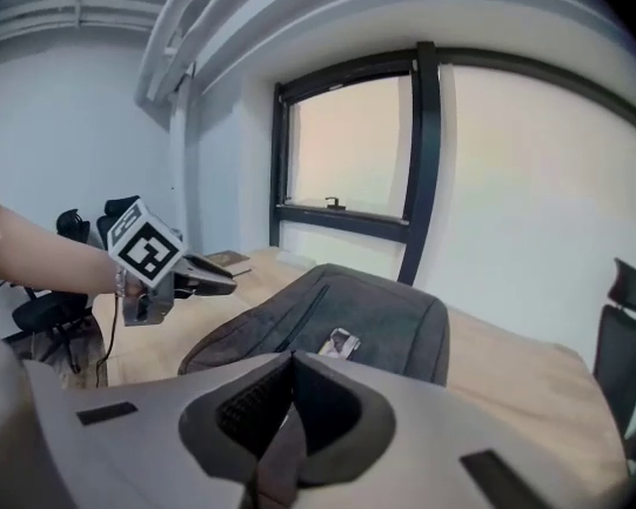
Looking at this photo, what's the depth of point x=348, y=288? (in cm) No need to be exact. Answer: 33 centimeters.
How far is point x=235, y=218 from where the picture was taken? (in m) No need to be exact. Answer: 1.04 meters.
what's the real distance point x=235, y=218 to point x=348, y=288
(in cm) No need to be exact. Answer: 96 centimeters.
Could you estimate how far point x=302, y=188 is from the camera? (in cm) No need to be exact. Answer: 113 centimeters.
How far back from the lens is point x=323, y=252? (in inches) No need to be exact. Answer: 44 inches.
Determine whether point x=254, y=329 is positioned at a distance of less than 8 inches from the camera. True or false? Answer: False.
